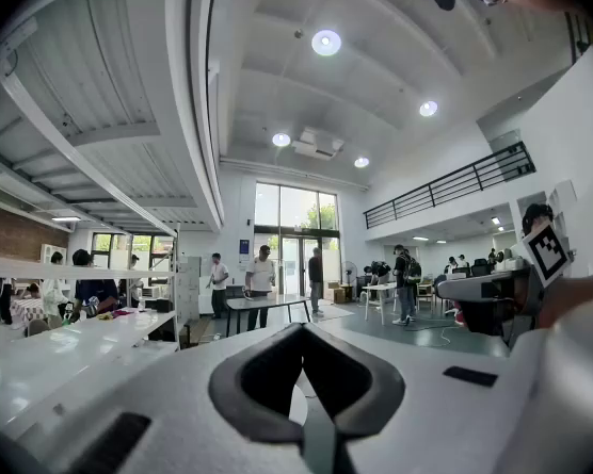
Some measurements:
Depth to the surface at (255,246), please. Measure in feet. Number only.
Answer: 17.5
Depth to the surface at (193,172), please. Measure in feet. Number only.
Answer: 5.7
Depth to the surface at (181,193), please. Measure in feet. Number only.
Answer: 9.0
